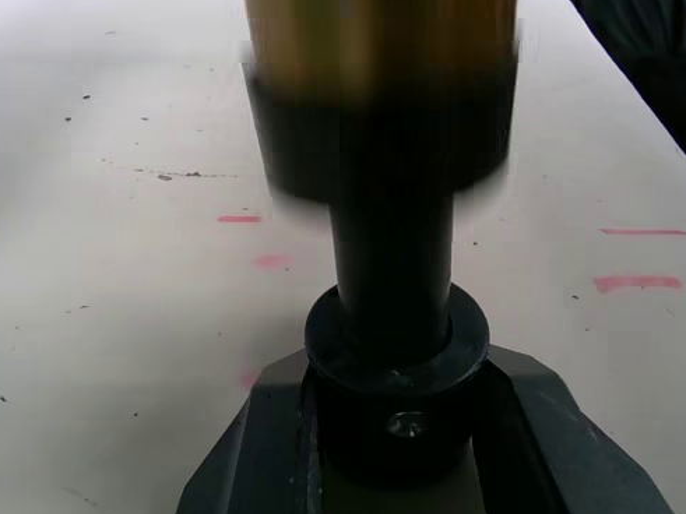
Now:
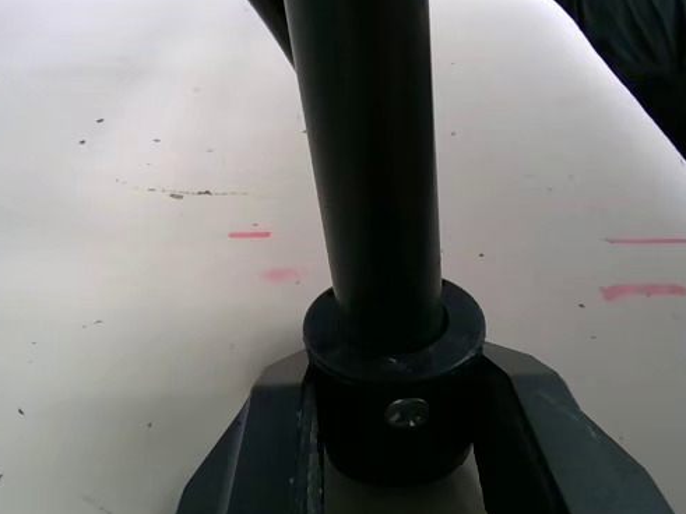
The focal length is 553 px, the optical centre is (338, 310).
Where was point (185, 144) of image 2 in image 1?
[174, 123]
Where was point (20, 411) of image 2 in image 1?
[2, 398]
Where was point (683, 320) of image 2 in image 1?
[677, 314]
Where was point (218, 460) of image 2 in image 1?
on the gripper
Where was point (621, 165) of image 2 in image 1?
[617, 154]
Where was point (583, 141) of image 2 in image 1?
[580, 128]
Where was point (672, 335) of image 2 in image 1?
[666, 329]
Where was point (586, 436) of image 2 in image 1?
on the gripper
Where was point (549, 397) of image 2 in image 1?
on the gripper
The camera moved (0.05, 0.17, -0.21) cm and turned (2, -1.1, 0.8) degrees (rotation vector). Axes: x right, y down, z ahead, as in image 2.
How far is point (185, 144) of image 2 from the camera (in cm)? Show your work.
Same point in image 1: (174, 123)
Lens distortion: small
Corrected for the turn = (174, 123) rotated by (-2, 1.1, -0.8) degrees = (185, 147)
Disparity in y = 147 - 144 = 3 px, too small to triangulate
Depth by eye ≈ 17.5 cm
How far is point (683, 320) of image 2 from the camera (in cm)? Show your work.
Same point in image 1: (677, 314)
Lens distortion: small
Corrected for the turn = (677, 314) rotated by (-2, 1.1, -0.8) degrees = (692, 329)
Disparity in x = 692 - 683 = 9 px, too small to triangulate
Depth by eye ≈ 12.0 cm
